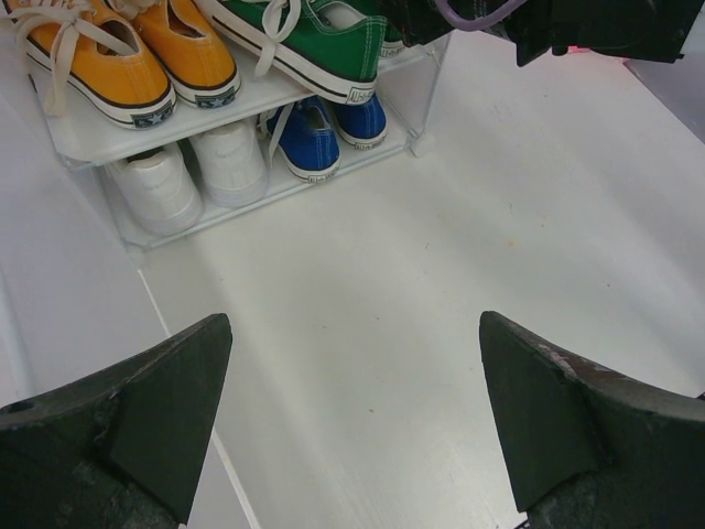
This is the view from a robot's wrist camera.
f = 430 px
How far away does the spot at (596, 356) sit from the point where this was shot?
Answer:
Roughly 50.7 centimeters from the viewpoint.
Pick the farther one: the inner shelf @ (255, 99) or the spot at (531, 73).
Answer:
The more distant is the spot at (531, 73).
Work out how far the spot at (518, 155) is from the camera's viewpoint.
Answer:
Roughly 62.6 centimeters from the viewpoint.
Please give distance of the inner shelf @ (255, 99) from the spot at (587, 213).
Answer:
I get 46.4 centimeters.
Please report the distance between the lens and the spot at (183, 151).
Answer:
Roughly 49.5 centimeters from the viewpoint.
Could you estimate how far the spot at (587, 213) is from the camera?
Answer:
Roughly 59.4 centimeters.
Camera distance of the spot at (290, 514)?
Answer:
41.0 centimeters from the camera.
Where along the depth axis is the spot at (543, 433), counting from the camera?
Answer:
9.3 centimeters from the camera.
